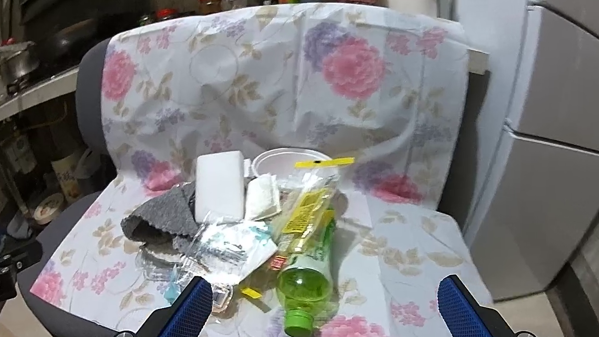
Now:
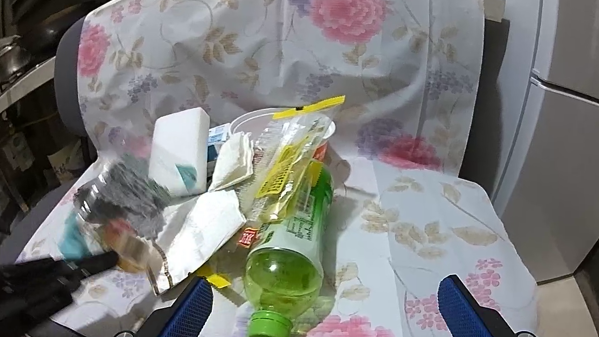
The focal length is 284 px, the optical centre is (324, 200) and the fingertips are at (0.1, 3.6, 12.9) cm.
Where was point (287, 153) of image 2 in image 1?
[307, 200]
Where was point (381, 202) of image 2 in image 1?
[374, 231]
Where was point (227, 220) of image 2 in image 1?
[263, 248]
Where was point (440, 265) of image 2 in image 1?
[417, 281]
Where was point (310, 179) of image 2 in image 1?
[325, 222]
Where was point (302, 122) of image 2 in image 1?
[320, 174]
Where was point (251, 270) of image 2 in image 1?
[282, 284]
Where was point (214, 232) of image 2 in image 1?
[253, 257]
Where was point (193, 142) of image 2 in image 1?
[233, 182]
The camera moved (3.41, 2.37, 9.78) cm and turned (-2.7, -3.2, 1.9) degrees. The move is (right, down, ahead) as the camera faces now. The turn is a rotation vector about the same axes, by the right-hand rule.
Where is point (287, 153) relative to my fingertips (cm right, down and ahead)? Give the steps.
Match in image 1: (307, 200)
Lens distortion: small
Corrected for the turn = (307, 200) rotated by (2.7, 3.2, -1.9) degrees = (323, 187)
Parallax in x = 323 − 287 = 36 px
Pixels from centre = 323 − 324 = -1 px
Depth = (focal length × move right − pixels from centre × move ahead) ÷ parallax = (284 × 3.41 − (-1) × 9.78) ÷ 36 = (968.44 − (-9.78)) ÷ 36 = 978.22 ÷ 36 = 27.2 cm
Right of the camera = (x − centre x) × depth ÷ focal length = (287 − 324) × 27.2 ÷ 284 = -3.5 cm
Down from the camera = (y − centre y) × depth ÷ focal length = (153 − 200) × 27.2 ÷ 284 = -4.5 cm
From the fingertips = (right, down, depth) − fingertips = (-3.5, -4.5, 27.2) − (0.1, 3.6, 12.9) = (-3.6, -8.1, 14.3) cm
Would closing now pinch that exact spot? no
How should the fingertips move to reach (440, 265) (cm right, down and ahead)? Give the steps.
Match in image 1: (417, 281)
Lens distortion: small
Corrected for the turn = (417, 281) rotated by (2.7, 3.2, -1.9) degrees = (436, 265)
Parallax in x = 436 − 440 = -4 px, too small to triangulate
Depth by eye ≈ 26.3 cm
Right of the camera ≈ 11.7 cm
Down from the camera ≈ 6.5 cm
From the fingertips = (right, down, depth) − fingertips = (11.7, 6.5, 26.3) − (0.1, 3.6, 12.9) = (11.6, 2.9, 13.4) cm
Would closing now pinch that exact spot? no
